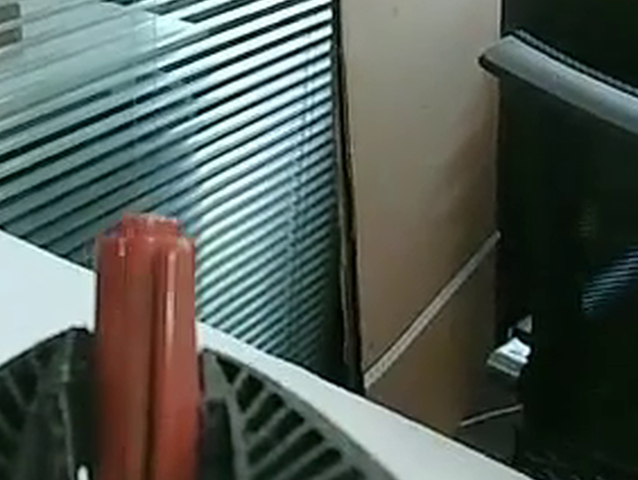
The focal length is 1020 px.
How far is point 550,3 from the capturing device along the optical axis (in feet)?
5.339

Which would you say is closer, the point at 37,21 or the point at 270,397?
the point at 270,397

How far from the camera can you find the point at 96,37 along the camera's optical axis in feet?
3.084

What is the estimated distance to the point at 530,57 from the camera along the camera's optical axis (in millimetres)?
572

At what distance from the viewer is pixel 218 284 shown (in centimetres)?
123.3

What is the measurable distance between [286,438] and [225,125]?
104.7 cm

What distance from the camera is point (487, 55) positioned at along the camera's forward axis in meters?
0.580

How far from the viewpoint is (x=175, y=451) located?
0.129 meters

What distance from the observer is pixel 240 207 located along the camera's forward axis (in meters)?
1.222

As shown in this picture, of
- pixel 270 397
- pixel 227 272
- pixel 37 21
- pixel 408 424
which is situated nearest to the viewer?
pixel 270 397

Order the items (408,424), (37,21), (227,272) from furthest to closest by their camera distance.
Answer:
(227,272) > (37,21) > (408,424)

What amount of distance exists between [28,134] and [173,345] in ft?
2.696

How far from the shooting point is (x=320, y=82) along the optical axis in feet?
4.208

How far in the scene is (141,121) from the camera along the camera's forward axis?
1.029 meters

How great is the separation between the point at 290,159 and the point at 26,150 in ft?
1.438

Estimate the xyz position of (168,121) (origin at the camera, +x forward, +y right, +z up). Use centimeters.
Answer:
(106.4, -15.8, 12.6)

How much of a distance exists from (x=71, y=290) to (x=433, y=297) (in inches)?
32.50

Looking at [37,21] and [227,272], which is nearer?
[37,21]

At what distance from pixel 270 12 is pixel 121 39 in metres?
0.237

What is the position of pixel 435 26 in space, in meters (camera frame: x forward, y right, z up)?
(1.269, 0.141, 0.262)

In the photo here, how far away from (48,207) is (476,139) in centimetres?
68.9

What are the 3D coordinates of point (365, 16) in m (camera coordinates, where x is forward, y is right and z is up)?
(1.132, 0.051, 0.246)

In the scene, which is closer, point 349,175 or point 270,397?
point 270,397
